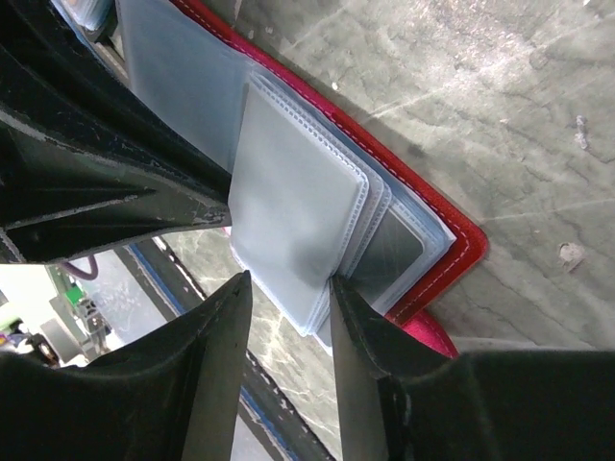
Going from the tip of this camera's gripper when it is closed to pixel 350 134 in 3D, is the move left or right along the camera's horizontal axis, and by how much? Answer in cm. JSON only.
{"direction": "right", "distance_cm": 1.9}

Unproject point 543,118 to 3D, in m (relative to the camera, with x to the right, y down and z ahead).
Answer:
(0.049, -0.023, 0.086)

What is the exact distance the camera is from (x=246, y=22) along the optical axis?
0.434 feet

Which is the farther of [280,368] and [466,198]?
[280,368]

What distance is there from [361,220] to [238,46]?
0.228 feet

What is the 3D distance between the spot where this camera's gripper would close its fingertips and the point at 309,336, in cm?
7.2

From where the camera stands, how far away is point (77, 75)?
128 mm

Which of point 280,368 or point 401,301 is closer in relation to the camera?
point 401,301

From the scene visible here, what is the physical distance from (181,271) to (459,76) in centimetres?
25.3

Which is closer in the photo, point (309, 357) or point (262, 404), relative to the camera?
point (309, 357)

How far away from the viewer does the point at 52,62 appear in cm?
12.3

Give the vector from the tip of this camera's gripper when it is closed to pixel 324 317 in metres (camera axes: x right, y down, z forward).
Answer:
(0.013, 0.016, 0.014)

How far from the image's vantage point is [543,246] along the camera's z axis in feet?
0.329

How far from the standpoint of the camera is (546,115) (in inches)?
3.38

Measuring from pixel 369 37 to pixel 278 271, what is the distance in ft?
0.314

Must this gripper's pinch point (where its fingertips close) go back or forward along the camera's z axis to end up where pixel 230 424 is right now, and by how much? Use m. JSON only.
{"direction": "back", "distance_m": 0.046}

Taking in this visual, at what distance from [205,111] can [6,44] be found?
2.47 inches

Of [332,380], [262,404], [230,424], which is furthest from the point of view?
[262,404]

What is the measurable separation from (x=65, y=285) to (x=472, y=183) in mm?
939

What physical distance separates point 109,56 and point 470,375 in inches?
8.99

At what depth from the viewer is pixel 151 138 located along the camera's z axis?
0.148 metres

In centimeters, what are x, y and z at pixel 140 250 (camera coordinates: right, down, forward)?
(-14.0, 1.7, 34.9)

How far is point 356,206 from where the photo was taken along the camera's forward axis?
12.2 centimetres

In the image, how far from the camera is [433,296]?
0.425 ft

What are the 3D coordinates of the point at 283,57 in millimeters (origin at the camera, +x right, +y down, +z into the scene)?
(-7, -54, 129)

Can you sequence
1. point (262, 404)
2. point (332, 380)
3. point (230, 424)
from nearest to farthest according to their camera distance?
point (230, 424) → point (332, 380) → point (262, 404)

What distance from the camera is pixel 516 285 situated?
11.1cm
